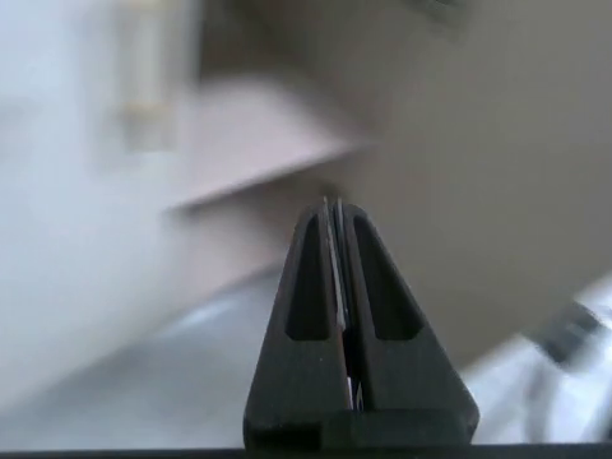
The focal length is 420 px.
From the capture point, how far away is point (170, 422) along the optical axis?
2.401 feet

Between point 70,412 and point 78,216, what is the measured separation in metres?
0.47

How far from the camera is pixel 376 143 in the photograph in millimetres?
707

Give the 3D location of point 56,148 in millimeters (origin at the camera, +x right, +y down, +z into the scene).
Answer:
(-201, -65, 330)

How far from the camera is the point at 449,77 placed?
568 millimetres

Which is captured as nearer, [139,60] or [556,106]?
[139,60]

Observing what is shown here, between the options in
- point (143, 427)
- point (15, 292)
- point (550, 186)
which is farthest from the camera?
point (143, 427)

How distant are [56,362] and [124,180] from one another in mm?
363

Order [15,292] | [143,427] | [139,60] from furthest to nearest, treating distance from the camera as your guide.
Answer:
[143,427] → [15,292] → [139,60]

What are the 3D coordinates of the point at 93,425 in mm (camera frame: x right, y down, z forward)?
(-361, 333, 689)

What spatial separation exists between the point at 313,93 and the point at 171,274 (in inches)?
15.88

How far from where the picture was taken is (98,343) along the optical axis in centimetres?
63.8

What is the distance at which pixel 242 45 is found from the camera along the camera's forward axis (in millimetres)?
793

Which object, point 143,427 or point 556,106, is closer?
point 556,106

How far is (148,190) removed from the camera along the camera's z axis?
43.8 cm

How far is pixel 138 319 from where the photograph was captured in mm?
666

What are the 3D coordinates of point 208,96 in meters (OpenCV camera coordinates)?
(-0.159, -0.217, 0.672)

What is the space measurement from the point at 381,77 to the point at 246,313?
0.54 meters

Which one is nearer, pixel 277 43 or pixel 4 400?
pixel 4 400

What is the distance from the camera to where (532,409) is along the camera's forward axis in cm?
94.0

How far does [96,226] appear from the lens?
0.43 meters

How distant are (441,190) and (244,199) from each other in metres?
0.43

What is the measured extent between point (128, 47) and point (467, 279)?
608 millimetres
